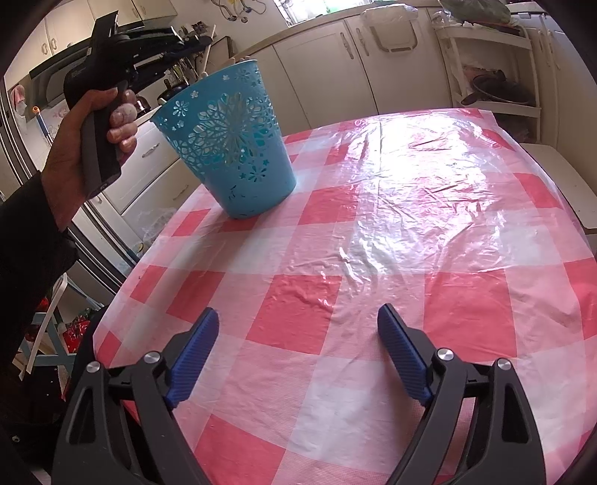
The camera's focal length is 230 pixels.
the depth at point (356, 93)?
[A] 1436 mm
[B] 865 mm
[B] 865 mm
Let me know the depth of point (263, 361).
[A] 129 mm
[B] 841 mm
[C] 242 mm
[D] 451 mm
[A] 129 mm
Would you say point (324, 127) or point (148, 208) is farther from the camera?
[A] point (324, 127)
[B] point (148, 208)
[B] point (148, 208)
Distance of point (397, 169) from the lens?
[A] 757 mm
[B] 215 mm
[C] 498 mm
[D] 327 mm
[B] 215 mm
